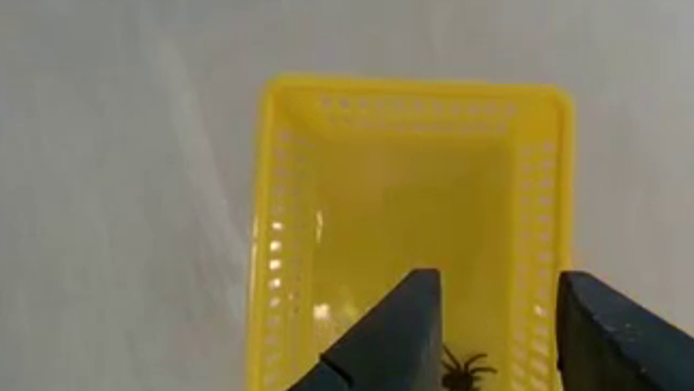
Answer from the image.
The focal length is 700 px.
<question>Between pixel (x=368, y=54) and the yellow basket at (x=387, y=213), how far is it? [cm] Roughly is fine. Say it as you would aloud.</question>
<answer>Seven centimetres.</answer>
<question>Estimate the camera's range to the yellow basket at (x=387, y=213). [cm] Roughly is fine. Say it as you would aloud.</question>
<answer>Thirty centimetres.</answer>
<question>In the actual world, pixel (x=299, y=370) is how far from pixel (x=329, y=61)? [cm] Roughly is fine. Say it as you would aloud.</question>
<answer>Thirteen centimetres.</answer>
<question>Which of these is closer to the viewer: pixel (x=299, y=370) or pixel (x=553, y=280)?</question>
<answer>Pixel (x=553, y=280).</answer>
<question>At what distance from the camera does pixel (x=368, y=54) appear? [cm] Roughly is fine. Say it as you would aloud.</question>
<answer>Thirty-one centimetres.</answer>
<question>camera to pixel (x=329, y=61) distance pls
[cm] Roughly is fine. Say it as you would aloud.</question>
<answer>Thirty-one centimetres.</answer>
